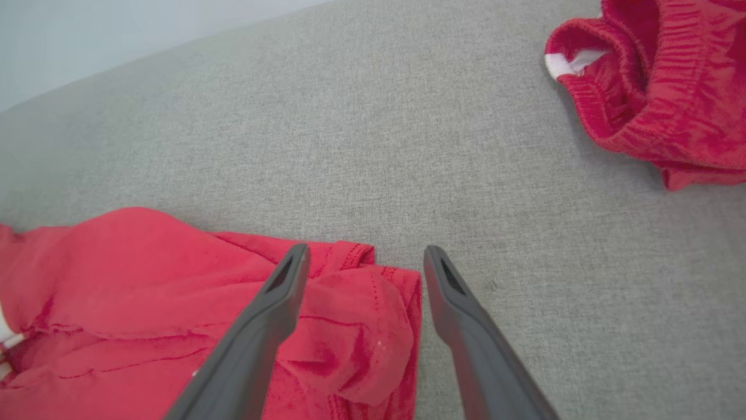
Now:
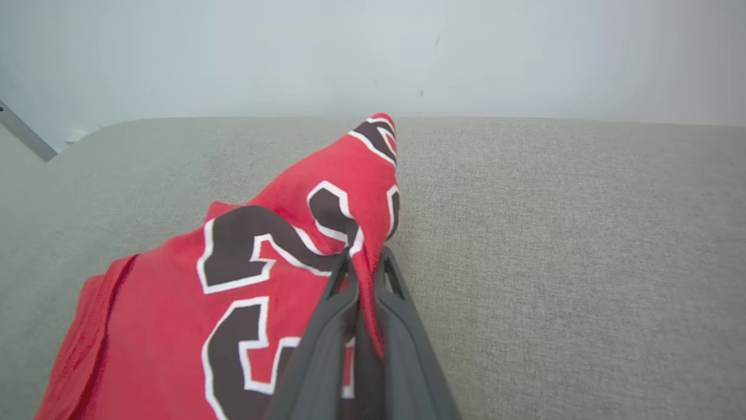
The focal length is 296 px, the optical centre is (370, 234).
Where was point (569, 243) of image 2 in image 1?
[346, 100]
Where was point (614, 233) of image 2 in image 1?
[382, 83]
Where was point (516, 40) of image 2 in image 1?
out of view
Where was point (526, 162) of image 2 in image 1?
[327, 40]
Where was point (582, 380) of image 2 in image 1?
[338, 200]
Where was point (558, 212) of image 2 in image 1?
[342, 77]
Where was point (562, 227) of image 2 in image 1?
[343, 89]
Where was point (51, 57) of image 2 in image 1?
out of view
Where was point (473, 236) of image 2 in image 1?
[274, 116]
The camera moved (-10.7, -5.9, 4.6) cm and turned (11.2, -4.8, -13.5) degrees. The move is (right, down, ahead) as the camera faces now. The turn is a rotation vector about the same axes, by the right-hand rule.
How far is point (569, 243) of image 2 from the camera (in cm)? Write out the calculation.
Match in image 1: (346, 100)
Lens distortion: small
With the camera's turn undone = (346, 100) rotated by (-11.2, 4.8, 13.5) degrees = (395, 165)
Parallax in x = 395 − 569 = -174 px
Pixels from centre = 395 − 370 = 25 px
Depth = (focal length × move right − pixels from centre × move ahead) / parallax = (296 × (-10.7) − 25 × 4.6) / (-174) = (-3167.2 − 115) / (-174) = -3282.2 / (-174) = 18.9 cm
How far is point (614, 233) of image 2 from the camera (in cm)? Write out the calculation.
Match in image 1: (382, 83)
Lens distortion: small
With the camera's turn undone = (382, 83) rotated by (-11.2, 4.8, 13.5) degrees = (431, 158)
Parallax in x = 431 − 614 = -183 px
Pixels from centre = 431 − 370 = 61 px
Depth = (focal length × move right − pixels from centre × move ahead) / parallax = (296 × (-10.7) − 61 × 4.6) / (-183) = (-3167.2 − 280.6) / (-183) = -3447.8 / (-183) = 18.8 cm
